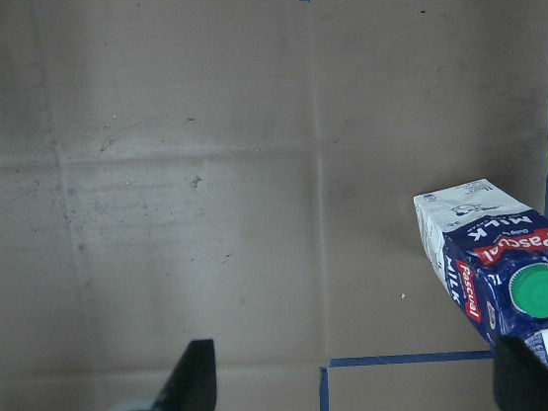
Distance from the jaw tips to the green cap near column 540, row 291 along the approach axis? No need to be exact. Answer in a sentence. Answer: The gripper's remaining advance to be level with the green cap near column 540, row 291 is 0.12 meters.
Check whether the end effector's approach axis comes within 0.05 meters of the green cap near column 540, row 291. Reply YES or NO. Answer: NO.
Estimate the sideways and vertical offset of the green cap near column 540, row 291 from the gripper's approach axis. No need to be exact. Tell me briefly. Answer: The gripper should go 0.12 meters right and 0.02 meters down.
